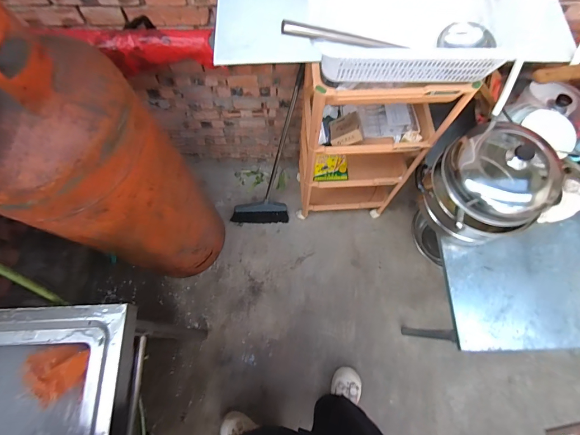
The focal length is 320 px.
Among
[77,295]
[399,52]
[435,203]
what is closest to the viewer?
[399,52]

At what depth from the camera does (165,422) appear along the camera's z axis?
126.0 cm

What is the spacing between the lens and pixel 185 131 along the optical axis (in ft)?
4.50

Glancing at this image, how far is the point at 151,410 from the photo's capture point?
4.208 ft

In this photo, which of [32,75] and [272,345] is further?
[272,345]

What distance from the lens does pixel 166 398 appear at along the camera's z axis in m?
1.29

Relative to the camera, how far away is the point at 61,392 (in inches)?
31.02

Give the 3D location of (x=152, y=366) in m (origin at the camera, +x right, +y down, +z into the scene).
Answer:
(-0.586, 0.637, 1.351)

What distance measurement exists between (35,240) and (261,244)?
87.9 centimetres

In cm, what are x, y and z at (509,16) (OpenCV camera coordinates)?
(48.3, -44.2, 69.5)

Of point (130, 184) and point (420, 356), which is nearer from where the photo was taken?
point (130, 184)

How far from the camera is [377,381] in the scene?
1.25 metres

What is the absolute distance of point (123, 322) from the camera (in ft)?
2.28

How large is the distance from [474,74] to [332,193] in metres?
0.79

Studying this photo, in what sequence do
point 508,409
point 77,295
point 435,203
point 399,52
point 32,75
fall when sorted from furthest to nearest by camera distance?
1. point 77,295
2. point 508,409
3. point 435,203
4. point 399,52
5. point 32,75

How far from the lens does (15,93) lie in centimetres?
52.4

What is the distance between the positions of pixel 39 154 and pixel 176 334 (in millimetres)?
1028

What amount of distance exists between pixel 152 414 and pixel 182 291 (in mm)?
492

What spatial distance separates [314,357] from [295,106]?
996 mm

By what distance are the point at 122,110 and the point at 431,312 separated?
128.4cm

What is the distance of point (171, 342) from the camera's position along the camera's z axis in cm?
137.5

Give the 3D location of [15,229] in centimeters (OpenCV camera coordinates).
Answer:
(-96.6, 4.2, 111.1)

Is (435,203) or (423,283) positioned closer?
(435,203)
